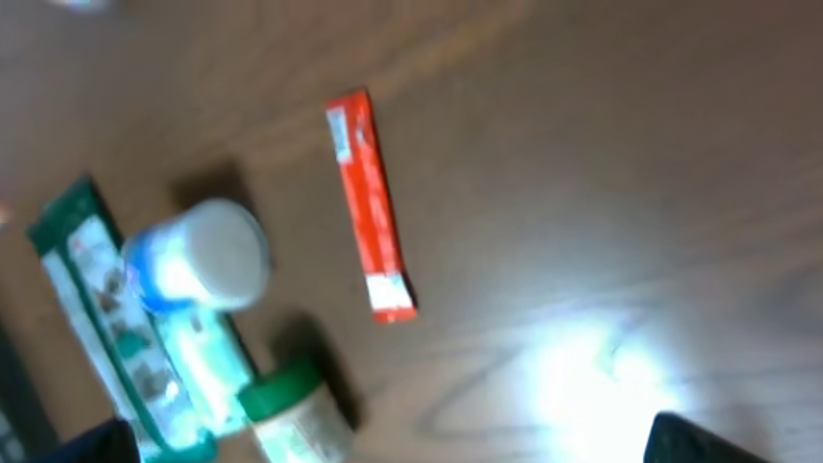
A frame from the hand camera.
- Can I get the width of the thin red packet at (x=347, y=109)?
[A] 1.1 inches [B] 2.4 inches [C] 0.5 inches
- A
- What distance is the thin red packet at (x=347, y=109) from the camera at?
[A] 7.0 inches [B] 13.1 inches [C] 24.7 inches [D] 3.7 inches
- B
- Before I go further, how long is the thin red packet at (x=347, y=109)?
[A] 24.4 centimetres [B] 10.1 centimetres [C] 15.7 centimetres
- C
